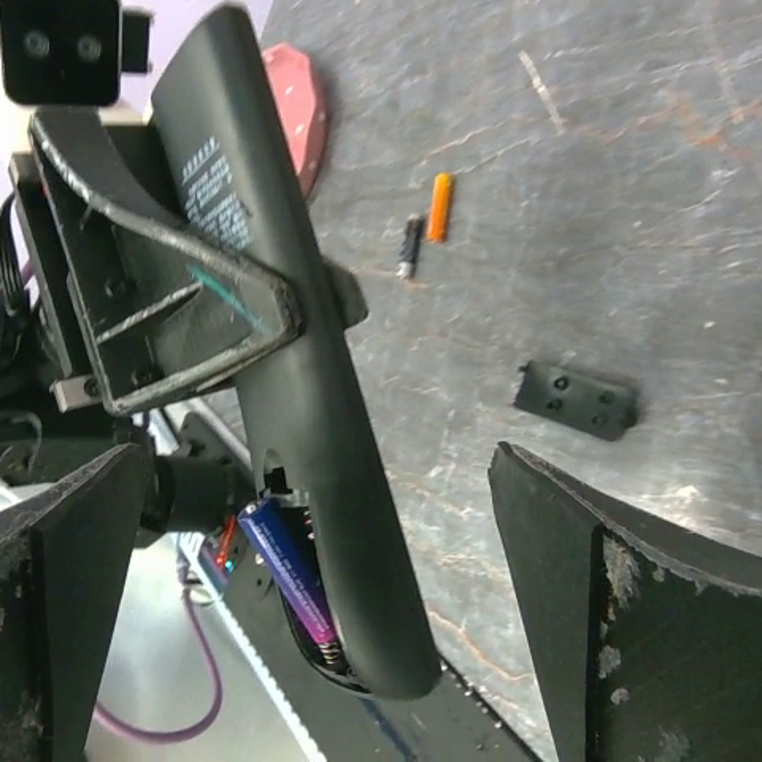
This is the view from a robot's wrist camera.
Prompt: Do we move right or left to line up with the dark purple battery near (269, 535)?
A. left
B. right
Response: A.

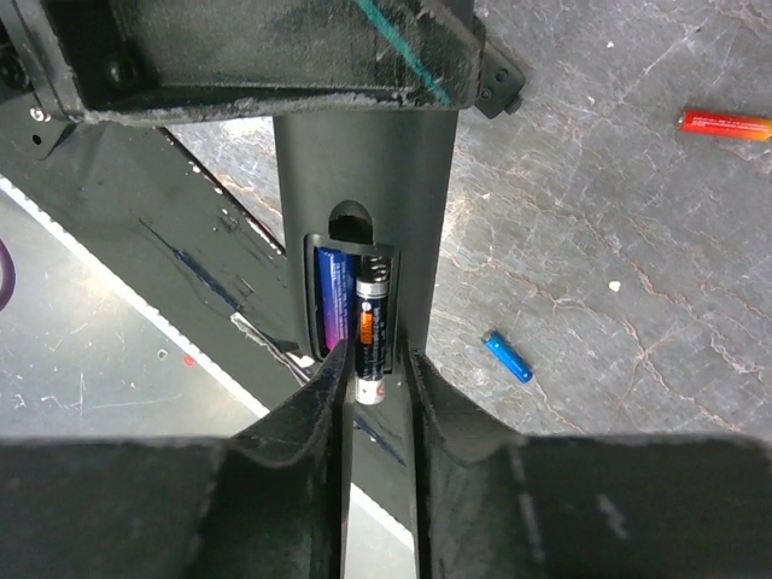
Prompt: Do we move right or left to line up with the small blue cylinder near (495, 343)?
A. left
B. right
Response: B.

